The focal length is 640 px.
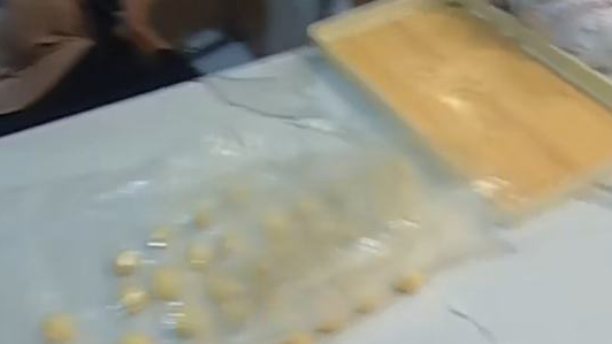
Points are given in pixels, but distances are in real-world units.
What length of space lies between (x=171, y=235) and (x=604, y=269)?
0.39m

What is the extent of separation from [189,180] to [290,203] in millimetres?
106

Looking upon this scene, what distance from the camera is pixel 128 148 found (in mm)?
655

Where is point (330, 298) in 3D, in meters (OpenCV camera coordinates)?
(0.018, 0.104, 0.544)

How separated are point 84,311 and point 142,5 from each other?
1.05m

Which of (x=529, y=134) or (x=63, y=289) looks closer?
(x=63, y=289)

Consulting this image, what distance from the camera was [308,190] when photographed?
65.3 cm

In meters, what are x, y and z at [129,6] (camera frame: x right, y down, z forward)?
(-0.416, -0.388, 1.447)

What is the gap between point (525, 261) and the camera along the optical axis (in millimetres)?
618

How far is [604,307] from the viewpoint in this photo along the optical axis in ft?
1.90

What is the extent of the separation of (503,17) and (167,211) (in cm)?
48.8

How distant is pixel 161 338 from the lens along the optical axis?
53.2 centimetres

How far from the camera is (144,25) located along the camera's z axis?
1460 mm

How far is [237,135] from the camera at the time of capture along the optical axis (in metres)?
0.70

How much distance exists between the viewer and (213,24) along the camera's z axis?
1.98 meters

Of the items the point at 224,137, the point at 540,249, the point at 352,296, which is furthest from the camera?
the point at 224,137

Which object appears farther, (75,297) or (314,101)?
(314,101)

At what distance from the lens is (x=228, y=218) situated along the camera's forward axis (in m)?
0.62

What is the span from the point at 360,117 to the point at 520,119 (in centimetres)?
17.3

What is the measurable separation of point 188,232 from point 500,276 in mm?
288

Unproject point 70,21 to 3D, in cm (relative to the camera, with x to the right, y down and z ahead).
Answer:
(-47.4, -30.2, 122.7)

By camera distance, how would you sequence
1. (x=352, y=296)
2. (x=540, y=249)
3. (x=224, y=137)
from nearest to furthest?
1. (x=352, y=296)
2. (x=540, y=249)
3. (x=224, y=137)
